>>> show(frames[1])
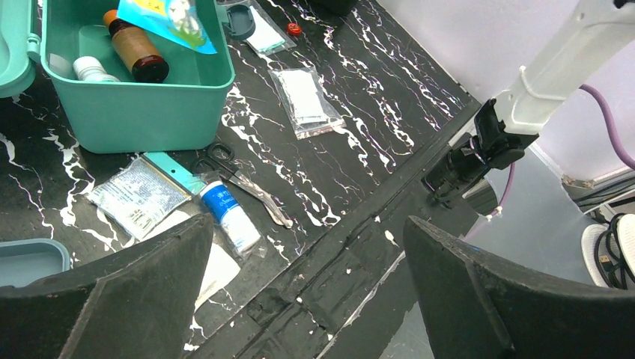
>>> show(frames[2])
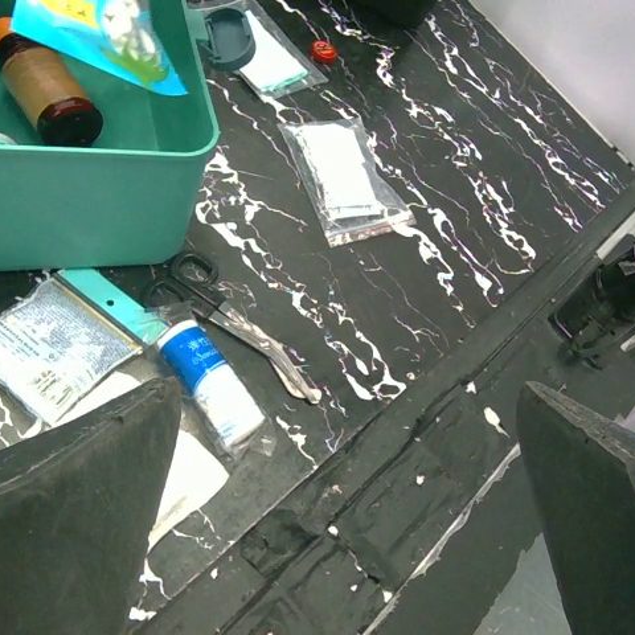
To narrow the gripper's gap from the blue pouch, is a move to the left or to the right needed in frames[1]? left
